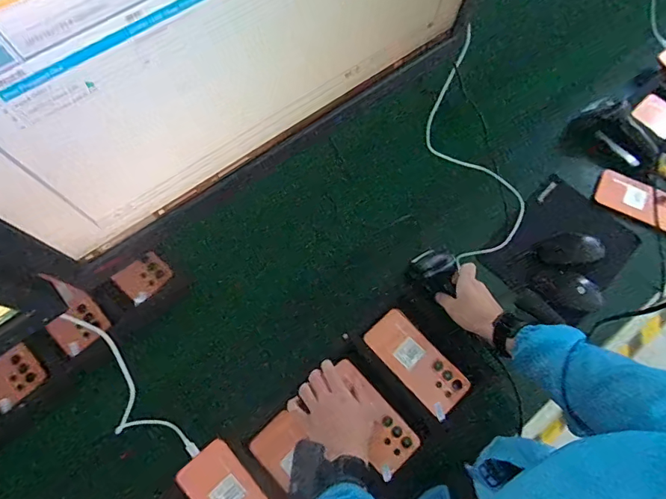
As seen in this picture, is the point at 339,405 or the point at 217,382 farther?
the point at 217,382

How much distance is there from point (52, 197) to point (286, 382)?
0.57 m

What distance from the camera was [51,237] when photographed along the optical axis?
268 mm

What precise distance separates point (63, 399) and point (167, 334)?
0.17 metres

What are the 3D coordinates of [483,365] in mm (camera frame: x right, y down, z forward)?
(235, 181, 700)

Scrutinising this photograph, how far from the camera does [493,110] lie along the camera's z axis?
87.3 centimetres

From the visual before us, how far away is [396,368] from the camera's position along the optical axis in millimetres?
697

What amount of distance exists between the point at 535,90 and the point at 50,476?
1021 millimetres

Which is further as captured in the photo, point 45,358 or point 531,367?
point 45,358

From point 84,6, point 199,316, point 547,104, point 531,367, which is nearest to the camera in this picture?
point 84,6

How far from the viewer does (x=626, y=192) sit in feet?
2.64

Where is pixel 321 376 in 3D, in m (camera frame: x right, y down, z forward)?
(-0.016, 0.184, 0.654)

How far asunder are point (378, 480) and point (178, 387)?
0.34 m

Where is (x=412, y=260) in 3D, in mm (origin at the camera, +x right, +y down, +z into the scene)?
(131, 18, 741)

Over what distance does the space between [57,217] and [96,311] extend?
53.6cm

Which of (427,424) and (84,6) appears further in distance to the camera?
(427,424)

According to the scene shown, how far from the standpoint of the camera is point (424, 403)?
680mm

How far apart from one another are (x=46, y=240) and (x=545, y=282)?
0.72 m

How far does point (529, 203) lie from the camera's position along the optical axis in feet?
2.68

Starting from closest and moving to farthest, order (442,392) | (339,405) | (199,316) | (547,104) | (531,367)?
1. (531,367)
2. (339,405)
3. (442,392)
4. (199,316)
5. (547,104)

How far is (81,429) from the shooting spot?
0.67m

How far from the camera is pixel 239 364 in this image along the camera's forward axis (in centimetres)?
75.6

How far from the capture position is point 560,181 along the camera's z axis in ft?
2.65
